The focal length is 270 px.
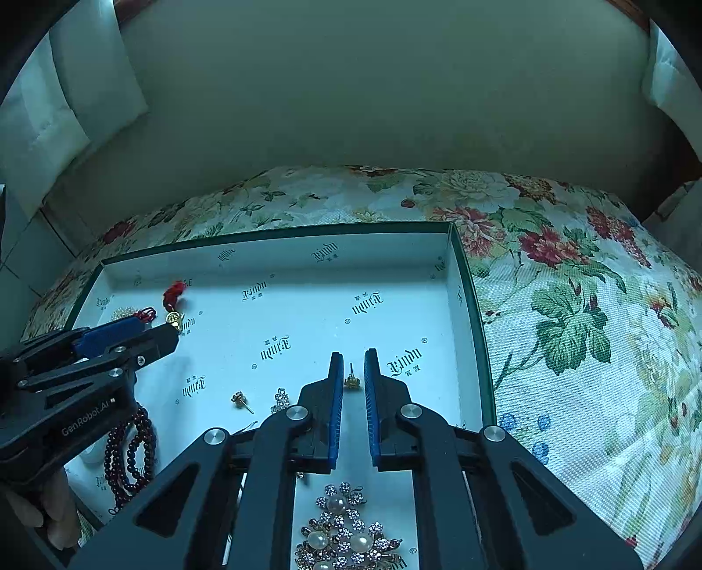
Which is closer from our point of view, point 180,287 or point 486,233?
point 180,287

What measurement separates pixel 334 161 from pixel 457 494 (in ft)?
1.241

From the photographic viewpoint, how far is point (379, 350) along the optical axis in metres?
0.139

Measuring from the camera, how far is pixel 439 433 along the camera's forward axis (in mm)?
67

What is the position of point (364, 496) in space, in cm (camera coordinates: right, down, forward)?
(0.5, 9.0, 9.5)

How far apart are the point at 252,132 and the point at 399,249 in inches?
11.66

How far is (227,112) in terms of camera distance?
277 mm

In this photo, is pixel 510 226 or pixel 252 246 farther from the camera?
pixel 510 226

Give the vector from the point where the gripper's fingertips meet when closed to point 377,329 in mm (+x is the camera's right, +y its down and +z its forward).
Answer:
(12, -17, 17)

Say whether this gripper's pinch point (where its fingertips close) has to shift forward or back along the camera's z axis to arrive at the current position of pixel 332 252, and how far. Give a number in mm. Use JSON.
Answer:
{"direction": "forward", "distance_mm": 35}

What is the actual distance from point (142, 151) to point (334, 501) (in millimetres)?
513

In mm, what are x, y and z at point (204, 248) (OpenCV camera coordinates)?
(-107, -32, 170)

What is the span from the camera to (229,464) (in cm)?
6.1

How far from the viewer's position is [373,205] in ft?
0.762

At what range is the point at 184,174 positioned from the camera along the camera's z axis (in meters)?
0.336

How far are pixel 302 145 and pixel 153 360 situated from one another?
31.9 centimetres

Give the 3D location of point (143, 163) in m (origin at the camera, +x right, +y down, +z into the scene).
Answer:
(-0.357, -0.221, 0.311)

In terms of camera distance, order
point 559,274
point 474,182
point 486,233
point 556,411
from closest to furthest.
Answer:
1. point 556,411
2. point 559,274
3. point 486,233
4. point 474,182

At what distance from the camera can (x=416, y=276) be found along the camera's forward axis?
0.164 m

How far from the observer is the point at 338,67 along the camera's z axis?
0.239 meters

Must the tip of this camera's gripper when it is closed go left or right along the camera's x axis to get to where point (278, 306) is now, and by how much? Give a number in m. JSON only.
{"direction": "left", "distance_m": 0.048}

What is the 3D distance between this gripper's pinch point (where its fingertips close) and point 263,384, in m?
0.052

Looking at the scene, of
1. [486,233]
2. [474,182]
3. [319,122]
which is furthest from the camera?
[319,122]

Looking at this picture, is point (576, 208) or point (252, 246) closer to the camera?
point (252, 246)

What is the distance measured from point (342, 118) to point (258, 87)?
12.1 cm

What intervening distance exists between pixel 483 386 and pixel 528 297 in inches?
3.49

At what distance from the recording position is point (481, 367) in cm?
9.8
